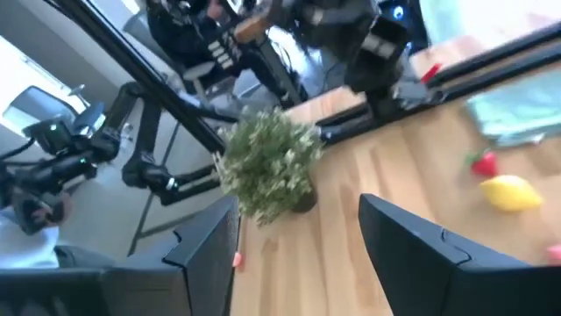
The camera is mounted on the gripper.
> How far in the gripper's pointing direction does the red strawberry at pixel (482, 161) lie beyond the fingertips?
approx. 0.291 m
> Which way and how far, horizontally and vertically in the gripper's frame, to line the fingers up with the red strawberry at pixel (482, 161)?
0.287 m to the right; 0.095 m down
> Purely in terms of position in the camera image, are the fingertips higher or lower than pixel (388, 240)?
higher
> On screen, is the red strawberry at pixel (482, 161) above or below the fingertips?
above
